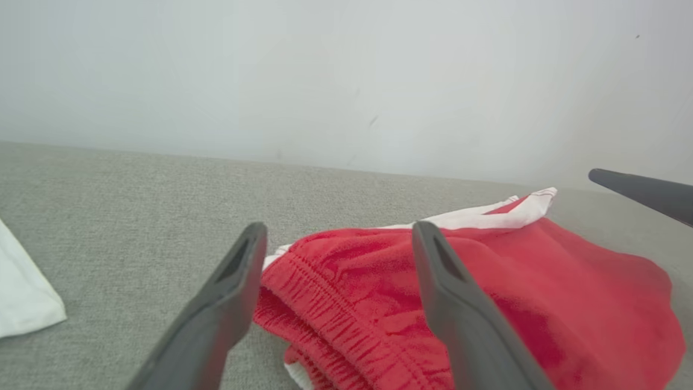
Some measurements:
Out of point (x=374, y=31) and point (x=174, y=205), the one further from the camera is point (x=374, y=31).
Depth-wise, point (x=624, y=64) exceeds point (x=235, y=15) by 177 millimetres.
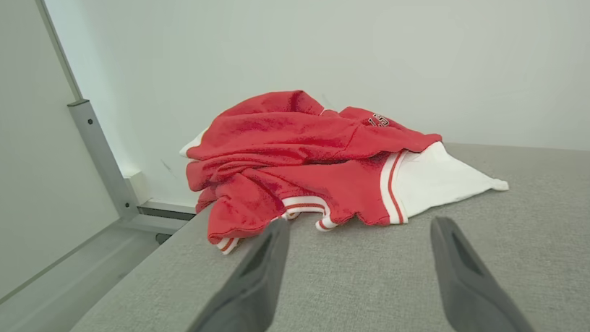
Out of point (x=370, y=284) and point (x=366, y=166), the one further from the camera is point (x=366, y=166).
